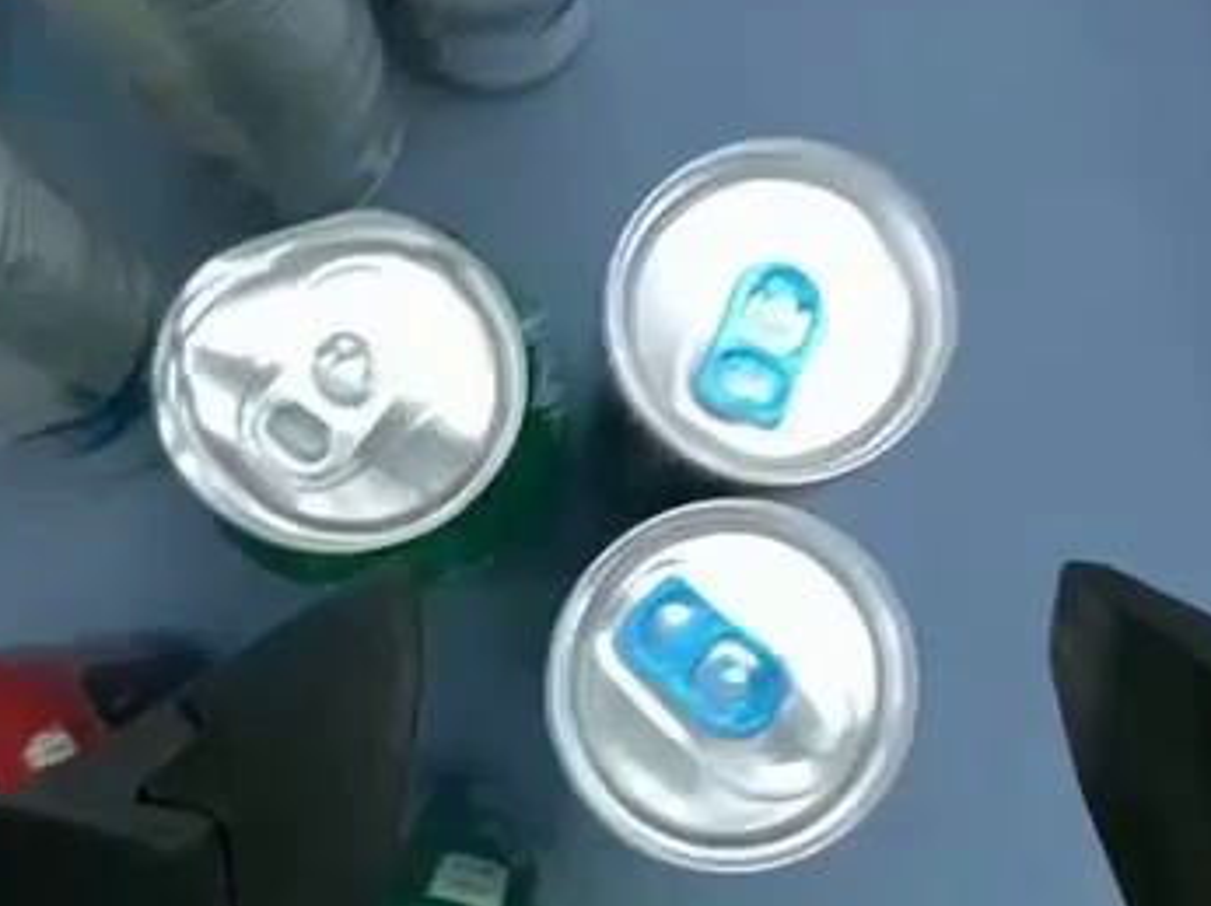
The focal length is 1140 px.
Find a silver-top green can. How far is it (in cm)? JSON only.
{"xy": [344, 418], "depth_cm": 16.2}
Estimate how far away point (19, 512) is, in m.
0.277
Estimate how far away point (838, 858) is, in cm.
27.8
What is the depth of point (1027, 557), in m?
0.294
